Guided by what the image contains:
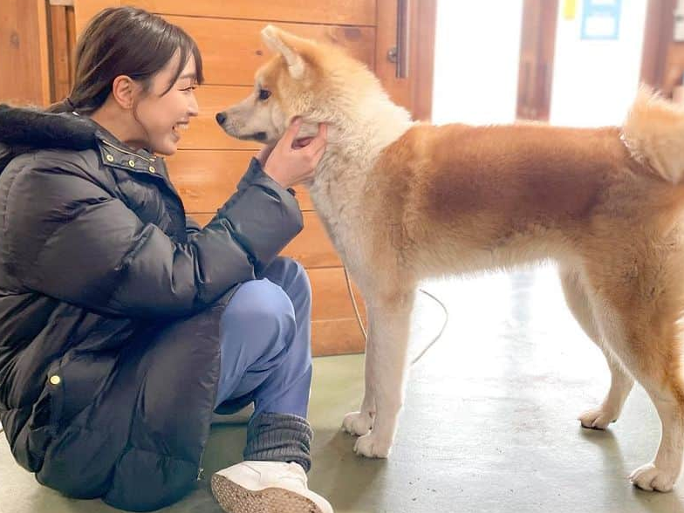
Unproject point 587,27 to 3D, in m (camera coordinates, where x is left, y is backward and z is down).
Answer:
(-2.09, -5.33, -1.95)

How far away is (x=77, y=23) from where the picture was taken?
6.23 feet

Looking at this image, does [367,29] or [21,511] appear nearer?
[21,511]

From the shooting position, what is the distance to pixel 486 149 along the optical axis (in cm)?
154

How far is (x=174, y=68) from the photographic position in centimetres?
136

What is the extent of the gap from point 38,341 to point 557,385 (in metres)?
1.59

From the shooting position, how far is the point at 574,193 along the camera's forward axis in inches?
57.1

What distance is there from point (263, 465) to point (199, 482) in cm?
25

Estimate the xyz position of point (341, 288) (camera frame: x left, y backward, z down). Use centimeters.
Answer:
(0, -232, 12)

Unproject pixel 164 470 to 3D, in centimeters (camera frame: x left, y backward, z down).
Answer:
(37, -130, 44)

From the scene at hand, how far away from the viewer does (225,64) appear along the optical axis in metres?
2.04

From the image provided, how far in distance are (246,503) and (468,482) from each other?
1.78 feet

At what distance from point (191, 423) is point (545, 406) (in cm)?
115

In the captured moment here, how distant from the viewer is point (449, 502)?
1417mm

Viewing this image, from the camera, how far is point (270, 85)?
64.6 inches

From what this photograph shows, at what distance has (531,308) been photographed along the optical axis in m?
3.00

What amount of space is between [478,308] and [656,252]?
162 cm

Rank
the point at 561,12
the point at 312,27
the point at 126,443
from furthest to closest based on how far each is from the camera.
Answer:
the point at 561,12 → the point at 312,27 → the point at 126,443

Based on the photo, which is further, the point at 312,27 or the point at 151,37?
the point at 312,27

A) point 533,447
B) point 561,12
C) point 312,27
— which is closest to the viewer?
point 533,447

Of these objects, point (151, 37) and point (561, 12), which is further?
point (561, 12)

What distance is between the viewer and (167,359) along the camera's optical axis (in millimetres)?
1251

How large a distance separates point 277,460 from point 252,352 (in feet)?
0.80
